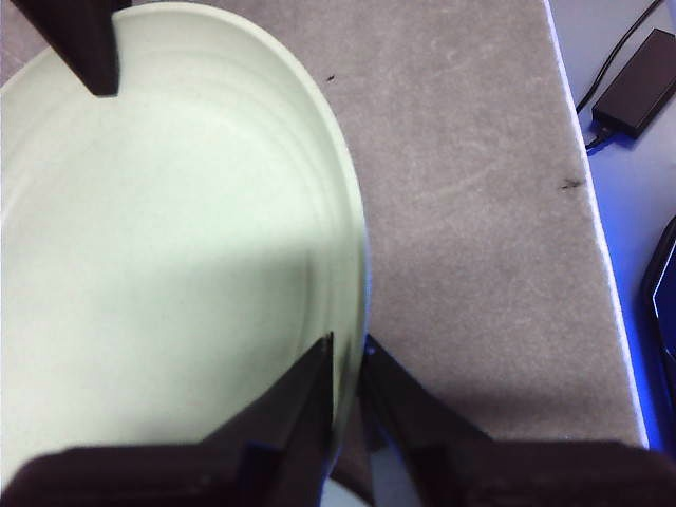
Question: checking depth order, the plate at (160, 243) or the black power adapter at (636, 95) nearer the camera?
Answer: plate

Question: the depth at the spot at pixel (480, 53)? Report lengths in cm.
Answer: 26.2

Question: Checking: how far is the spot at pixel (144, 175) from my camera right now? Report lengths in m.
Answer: 0.181

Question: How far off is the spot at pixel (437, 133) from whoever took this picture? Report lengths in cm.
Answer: 26.5

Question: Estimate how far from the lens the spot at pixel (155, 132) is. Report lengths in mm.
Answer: 181

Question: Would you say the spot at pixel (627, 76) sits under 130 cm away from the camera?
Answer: Yes

